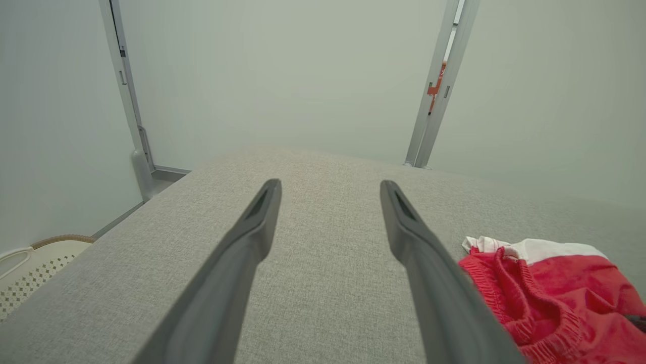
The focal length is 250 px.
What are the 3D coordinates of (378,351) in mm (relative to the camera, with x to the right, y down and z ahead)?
(44, 146, 198)

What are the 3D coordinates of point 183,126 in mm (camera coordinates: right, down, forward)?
(-531, -176, 917)

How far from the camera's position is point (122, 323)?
0.650 feet

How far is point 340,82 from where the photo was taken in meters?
0.770

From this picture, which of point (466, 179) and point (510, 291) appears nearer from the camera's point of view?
point (510, 291)

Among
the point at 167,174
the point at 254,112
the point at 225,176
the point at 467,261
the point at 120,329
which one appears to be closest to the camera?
the point at 120,329

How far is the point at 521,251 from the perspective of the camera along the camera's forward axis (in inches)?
10.05

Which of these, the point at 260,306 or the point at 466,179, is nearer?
the point at 260,306

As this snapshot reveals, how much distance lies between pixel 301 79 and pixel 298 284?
2.234 feet

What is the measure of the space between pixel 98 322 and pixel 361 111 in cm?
75.3

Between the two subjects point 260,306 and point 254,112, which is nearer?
point 260,306

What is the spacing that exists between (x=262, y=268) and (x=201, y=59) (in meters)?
0.800

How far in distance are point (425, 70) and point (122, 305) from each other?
2.665 feet

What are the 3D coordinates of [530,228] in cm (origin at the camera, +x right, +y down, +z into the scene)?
(29.3, 7.9, 34.3)

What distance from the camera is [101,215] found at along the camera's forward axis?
63.9cm

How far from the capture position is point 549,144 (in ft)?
2.438

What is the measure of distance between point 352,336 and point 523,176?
0.878 m

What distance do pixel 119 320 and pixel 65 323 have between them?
4.5 cm

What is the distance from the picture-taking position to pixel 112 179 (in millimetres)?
657

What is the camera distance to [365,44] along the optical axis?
0.712m

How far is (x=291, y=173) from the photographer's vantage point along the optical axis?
16.93 inches

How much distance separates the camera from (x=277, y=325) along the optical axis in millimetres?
210

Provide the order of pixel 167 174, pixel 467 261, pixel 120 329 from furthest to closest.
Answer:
pixel 167 174 → pixel 467 261 → pixel 120 329
